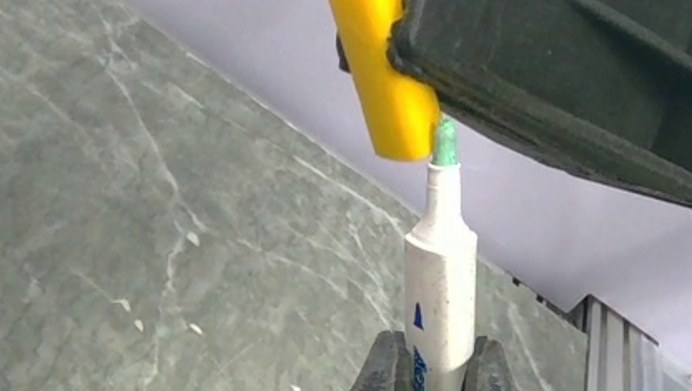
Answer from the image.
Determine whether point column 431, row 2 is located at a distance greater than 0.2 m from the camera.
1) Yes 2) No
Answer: 2
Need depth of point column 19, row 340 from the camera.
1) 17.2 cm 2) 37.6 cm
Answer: 2
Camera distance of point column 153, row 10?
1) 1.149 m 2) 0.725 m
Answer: 2
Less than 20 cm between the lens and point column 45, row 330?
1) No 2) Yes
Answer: 1
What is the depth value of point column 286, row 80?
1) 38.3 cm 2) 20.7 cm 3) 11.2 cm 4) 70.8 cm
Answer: 4
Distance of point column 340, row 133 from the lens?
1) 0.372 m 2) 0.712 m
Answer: 2
